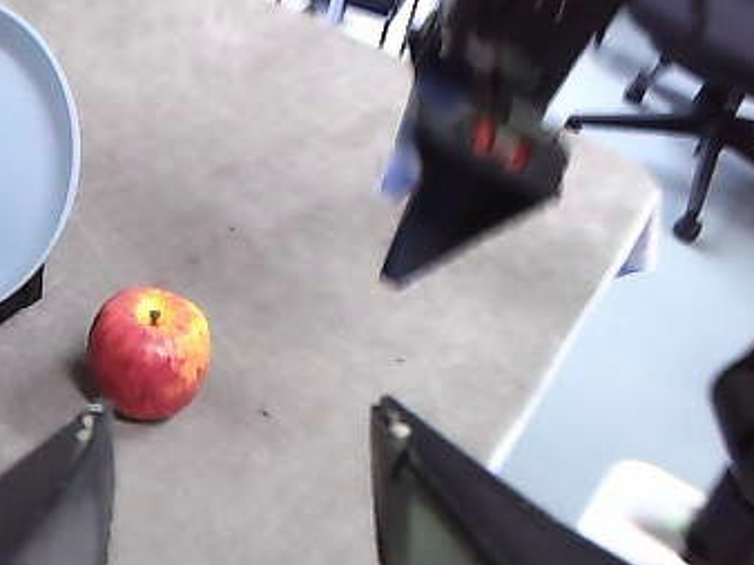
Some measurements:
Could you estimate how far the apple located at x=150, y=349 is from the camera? It's about 569mm away.
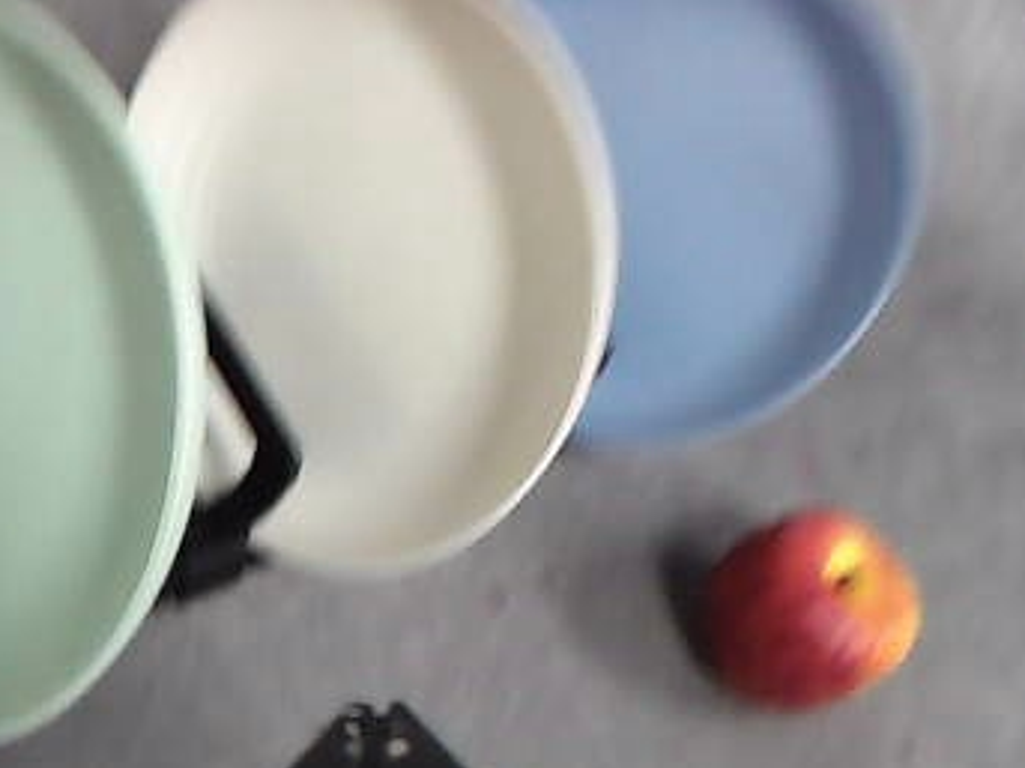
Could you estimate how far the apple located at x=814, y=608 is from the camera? It's about 486mm away.
